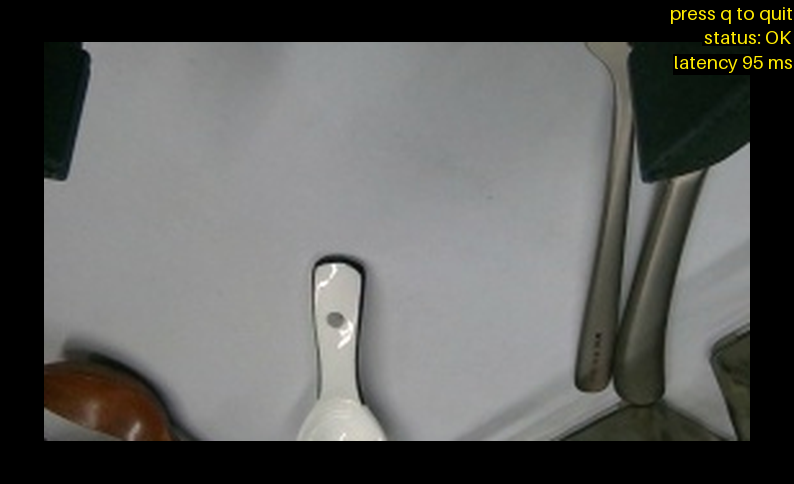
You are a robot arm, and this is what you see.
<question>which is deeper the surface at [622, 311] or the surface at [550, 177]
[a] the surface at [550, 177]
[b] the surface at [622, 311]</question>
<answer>[b]</answer>
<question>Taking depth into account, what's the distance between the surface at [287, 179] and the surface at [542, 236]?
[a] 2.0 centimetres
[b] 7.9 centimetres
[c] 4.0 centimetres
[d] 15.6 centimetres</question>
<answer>[b]</answer>
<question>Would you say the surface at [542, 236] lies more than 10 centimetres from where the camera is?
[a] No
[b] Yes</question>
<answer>[b]</answer>
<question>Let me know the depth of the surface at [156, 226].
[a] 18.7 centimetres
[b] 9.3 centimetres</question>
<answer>[a]</answer>
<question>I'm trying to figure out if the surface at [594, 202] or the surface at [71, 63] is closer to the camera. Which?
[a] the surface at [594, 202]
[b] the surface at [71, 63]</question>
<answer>[b]</answer>
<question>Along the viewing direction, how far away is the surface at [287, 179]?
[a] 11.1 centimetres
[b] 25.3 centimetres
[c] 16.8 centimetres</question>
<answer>[c]</answer>
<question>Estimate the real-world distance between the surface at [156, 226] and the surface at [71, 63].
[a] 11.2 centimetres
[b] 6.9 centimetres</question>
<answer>[a]</answer>
